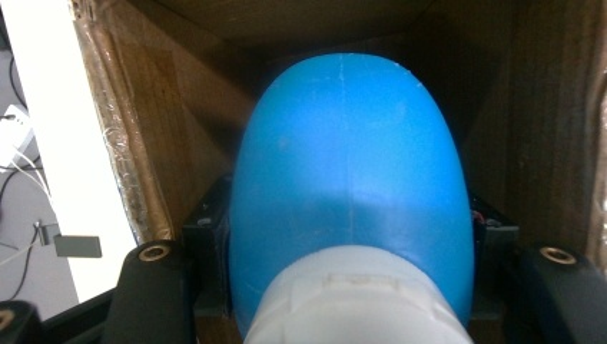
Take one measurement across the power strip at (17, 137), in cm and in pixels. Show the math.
True size ≈ 17.7 cm
Opposite edges: (17, 105), (17, 161)
Size in the image = 161 - 105 = 56 px
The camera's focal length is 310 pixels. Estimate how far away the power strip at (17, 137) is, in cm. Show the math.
Depth = focal length × true size / size in the image = 310 × 17.7 / 56 = 98.0 cm
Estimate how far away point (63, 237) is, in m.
0.29
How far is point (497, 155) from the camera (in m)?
0.09
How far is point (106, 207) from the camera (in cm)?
27.5
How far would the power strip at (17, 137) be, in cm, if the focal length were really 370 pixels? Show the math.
Depth = focal length × true size / size in the image = 370 × 17.7 / 56 = 116.9 cm
